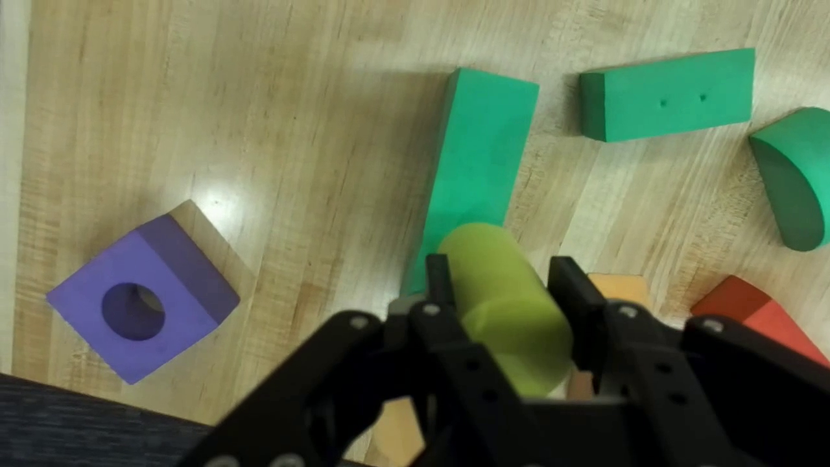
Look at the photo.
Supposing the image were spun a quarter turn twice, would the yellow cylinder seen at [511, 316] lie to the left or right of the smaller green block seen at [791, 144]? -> Right.
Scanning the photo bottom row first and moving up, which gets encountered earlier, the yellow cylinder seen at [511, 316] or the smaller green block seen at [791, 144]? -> The yellow cylinder.
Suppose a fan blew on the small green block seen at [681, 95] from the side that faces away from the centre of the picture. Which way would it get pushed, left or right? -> Left.
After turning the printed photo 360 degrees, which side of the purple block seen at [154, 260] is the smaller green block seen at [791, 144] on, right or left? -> Right.
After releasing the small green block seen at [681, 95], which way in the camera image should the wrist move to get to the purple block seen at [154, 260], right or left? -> Left.
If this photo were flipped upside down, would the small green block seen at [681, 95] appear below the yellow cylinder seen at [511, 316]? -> Yes.
